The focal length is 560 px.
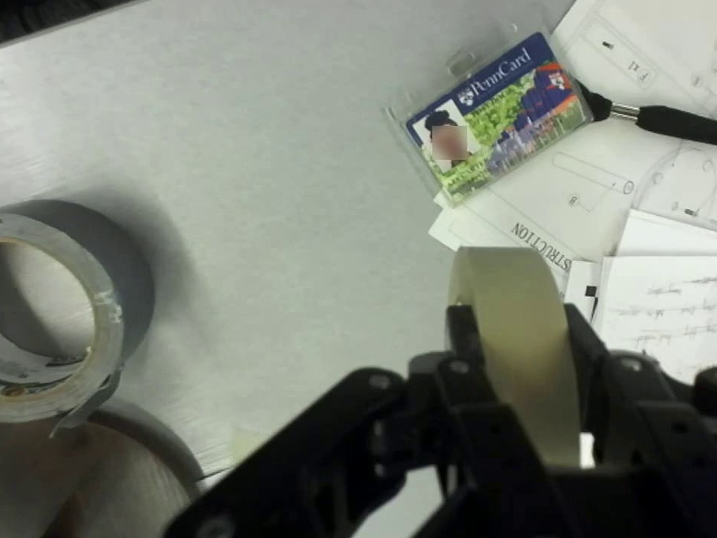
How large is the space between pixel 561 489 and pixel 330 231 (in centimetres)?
24.4

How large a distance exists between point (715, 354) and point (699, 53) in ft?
0.630

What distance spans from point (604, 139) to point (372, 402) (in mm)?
265

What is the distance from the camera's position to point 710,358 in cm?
35.2

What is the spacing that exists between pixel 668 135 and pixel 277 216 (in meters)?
0.233

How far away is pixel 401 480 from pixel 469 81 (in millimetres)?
230

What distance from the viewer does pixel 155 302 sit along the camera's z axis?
325 millimetres

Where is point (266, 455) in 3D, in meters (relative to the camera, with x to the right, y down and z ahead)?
(-0.016, 0.033, 0.099)

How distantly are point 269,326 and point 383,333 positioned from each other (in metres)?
0.068

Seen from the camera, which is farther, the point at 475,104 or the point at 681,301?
the point at 681,301

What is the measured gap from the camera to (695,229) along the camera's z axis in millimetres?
329

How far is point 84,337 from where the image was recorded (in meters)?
0.328

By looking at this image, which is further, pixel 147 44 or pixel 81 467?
pixel 81 467

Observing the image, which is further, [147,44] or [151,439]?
[151,439]

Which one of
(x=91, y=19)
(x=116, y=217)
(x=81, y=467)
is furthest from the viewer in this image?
(x=81, y=467)

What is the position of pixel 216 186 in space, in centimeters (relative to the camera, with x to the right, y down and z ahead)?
(-7.6, -4.5, 31.1)

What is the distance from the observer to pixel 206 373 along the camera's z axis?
1.110 feet

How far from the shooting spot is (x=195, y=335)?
33.2cm

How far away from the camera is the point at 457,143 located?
0.302 m

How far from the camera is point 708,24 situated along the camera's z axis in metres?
0.300

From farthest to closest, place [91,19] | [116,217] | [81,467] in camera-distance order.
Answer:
1. [81,467]
2. [116,217]
3. [91,19]

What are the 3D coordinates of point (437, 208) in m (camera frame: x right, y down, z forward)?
(0.046, -0.035, 0.319)

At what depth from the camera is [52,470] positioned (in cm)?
33.6
